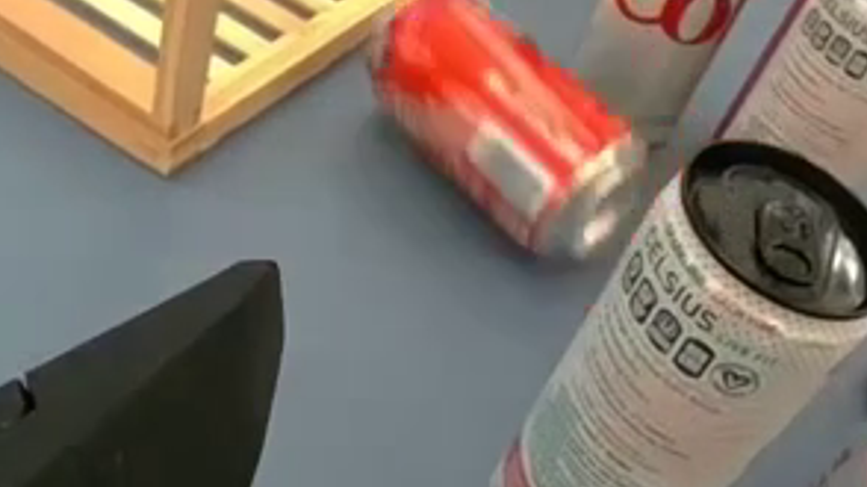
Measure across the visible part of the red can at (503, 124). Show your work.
Actual span ≈ 5.8 cm
Edge pixels: (455, 181), (553, 66)
Span in the image = √((553 − 455)² + (181 − 66)²) = 151 px
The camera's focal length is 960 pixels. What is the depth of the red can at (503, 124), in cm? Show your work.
Distance from the camera = focal length × actual span / span in the image = 960 × 5.8 / 151 = 36.9 cm
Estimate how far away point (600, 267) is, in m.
0.399
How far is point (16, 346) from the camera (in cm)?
29.4
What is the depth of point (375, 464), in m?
0.302
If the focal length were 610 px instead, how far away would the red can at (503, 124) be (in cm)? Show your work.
Distance from the camera = focal length × actual span / span in the image = 610 × 5.8 / 151 = 23.4 cm
